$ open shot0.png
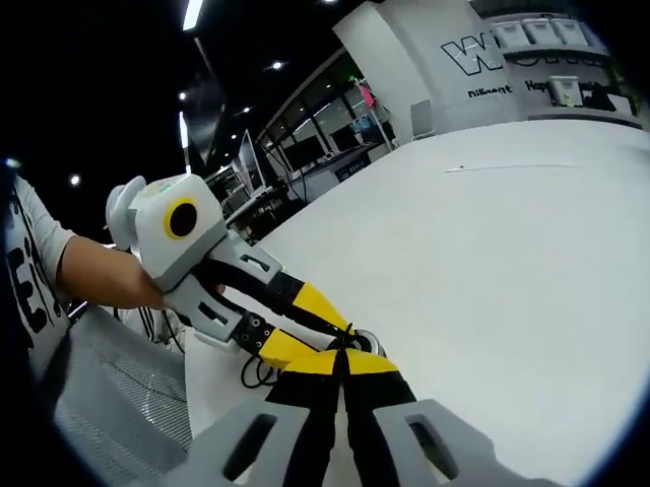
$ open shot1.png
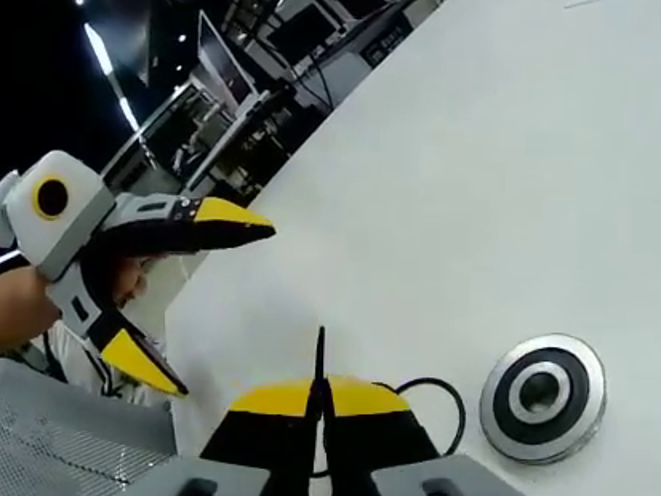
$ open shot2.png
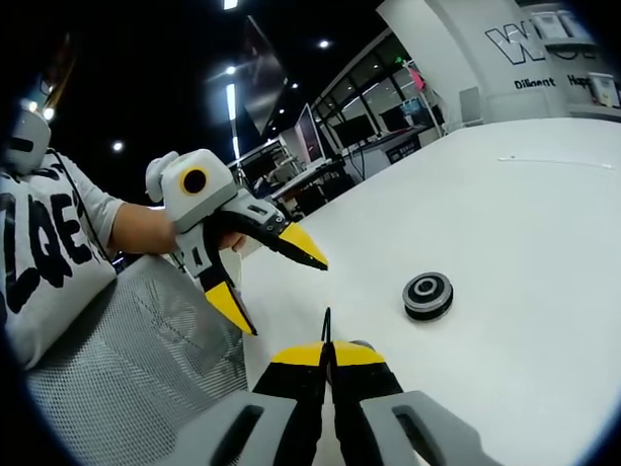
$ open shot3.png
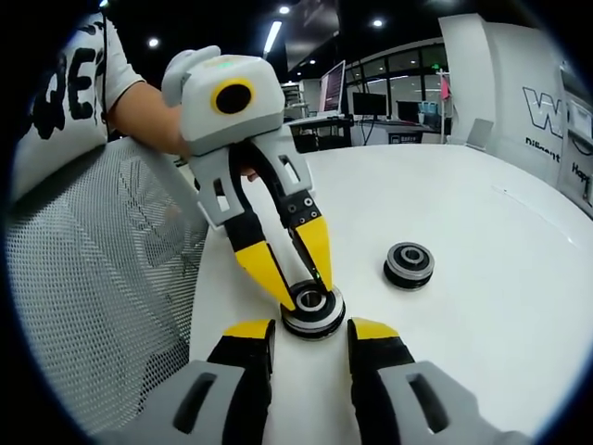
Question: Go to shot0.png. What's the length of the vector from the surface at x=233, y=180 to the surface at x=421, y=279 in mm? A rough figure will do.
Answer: 4898mm.

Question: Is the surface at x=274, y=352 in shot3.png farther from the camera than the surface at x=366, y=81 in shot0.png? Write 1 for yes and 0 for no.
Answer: 0

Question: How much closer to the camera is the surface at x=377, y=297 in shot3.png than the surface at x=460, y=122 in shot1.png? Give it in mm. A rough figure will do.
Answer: 123mm.

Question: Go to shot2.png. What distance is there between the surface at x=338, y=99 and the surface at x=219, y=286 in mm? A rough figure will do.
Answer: 5049mm.

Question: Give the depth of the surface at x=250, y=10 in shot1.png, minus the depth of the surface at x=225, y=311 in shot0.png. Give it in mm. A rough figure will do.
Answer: 3775mm.

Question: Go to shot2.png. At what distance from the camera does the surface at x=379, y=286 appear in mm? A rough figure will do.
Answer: 219mm.

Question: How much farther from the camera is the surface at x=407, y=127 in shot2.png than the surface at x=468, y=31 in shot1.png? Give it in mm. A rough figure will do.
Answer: 1981mm.

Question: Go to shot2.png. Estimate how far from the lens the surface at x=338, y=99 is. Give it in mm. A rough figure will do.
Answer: 4132mm.

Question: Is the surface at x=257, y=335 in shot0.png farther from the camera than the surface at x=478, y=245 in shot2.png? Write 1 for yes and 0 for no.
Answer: 0

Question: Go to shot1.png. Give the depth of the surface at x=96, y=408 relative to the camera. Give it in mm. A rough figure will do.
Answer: 230mm.

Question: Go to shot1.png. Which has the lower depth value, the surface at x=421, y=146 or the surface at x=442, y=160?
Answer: The surface at x=442, y=160.

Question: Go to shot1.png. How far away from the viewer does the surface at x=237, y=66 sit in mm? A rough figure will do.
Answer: 631mm.

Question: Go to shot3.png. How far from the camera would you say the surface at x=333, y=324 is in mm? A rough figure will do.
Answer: 112mm.

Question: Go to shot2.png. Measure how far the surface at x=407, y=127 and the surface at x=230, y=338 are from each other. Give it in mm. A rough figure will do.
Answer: 2981mm.

